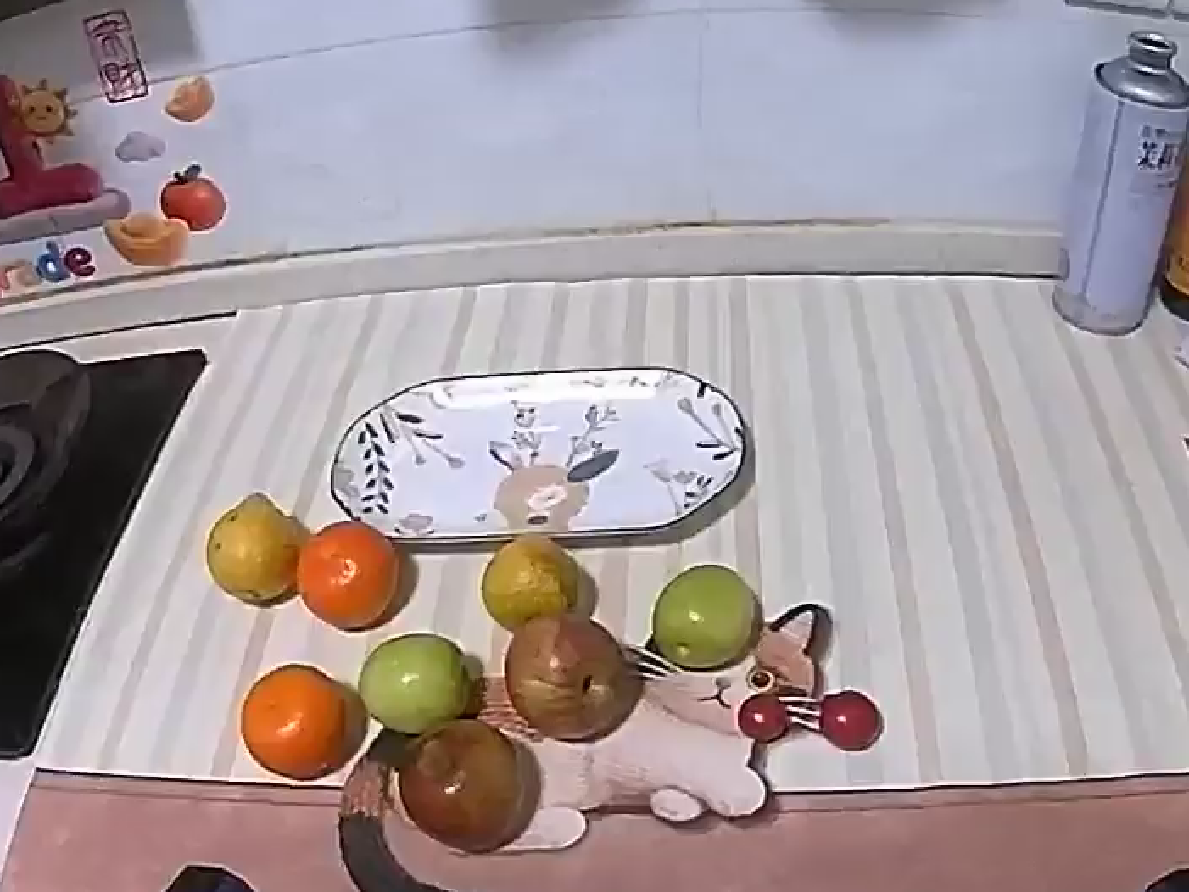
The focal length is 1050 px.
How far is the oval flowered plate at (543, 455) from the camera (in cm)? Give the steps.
True span ≈ 28.6 cm
Edges: (329, 467), (749, 450)
Span in the image = sqrt((749 - 329)^2 + (467 - 450)^2) = 420 px
Depth = focal length * true span / span in the image = 1050 * 28.6 / 420 = 71.5 cm
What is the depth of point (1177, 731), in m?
0.55
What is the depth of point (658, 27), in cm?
69.3
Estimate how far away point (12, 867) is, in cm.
51.1
